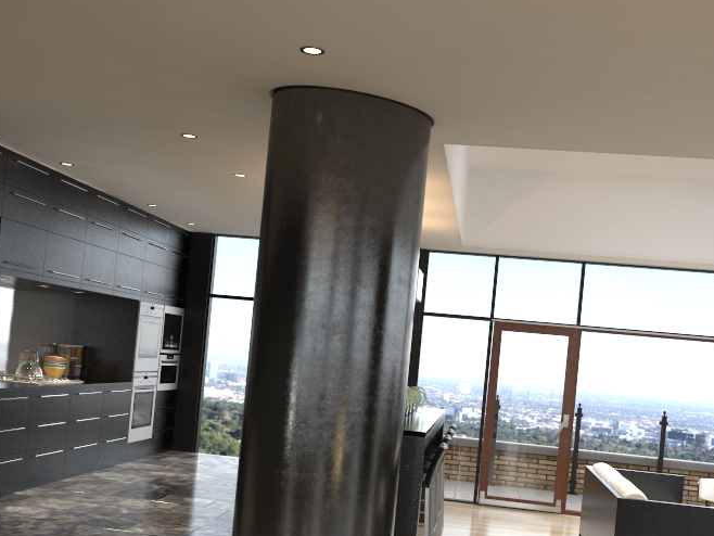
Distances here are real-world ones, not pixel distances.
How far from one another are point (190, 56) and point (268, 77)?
0.39 meters

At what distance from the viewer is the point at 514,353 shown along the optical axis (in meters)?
10.4

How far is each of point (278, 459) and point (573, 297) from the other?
21.9ft

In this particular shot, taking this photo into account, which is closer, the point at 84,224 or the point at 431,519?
the point at 431,519

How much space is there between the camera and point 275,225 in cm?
451

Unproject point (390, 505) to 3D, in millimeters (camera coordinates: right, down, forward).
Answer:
(165, 1176, 4684)

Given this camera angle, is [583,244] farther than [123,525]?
Yes

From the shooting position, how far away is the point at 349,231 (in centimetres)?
450

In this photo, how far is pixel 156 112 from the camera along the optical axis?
17.4 ft

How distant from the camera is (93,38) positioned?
13.4ft

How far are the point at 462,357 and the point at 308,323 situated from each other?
6.32 metres

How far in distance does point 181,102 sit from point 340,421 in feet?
6.16

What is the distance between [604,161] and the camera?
966 cm

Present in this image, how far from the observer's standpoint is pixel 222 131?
5646 millimetres

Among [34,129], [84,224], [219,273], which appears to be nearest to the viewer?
[34,129]

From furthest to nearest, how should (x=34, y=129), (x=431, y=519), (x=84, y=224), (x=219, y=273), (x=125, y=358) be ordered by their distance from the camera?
(x=219, y=273)
(x=125, y=358)
(x=84, y=224)
(x=431, y=519)
(x=34, y=129)

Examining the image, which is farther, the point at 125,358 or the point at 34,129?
the point at 125,358

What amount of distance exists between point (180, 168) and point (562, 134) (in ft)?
10.0

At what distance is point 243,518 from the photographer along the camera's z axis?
441cm

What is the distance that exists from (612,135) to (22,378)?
5132 millimetres

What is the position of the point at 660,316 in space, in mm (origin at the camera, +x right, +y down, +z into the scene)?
(3238, 523, 10319)

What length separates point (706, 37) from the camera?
346cm

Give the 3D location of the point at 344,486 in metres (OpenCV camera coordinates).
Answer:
(-0.06, 1.03, 4.44)
